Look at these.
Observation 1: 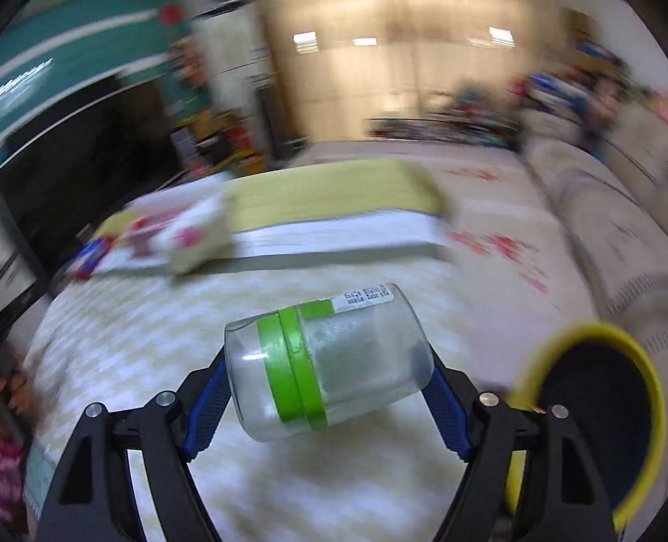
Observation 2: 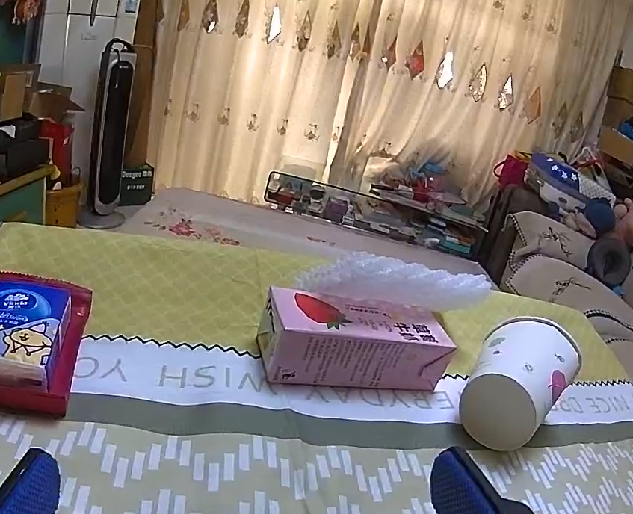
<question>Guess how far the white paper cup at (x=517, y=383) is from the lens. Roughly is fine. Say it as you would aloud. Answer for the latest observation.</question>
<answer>twenty-four centimetres</answer>
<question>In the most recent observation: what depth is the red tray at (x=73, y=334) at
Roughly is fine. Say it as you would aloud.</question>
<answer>twenty-three centimetres</answer>
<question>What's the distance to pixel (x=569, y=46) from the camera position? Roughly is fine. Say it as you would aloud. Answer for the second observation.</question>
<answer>two hundred thirty-nine centimetres</answer>
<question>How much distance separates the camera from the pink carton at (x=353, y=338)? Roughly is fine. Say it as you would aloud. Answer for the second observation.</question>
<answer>twenty-six centimetres</answer>
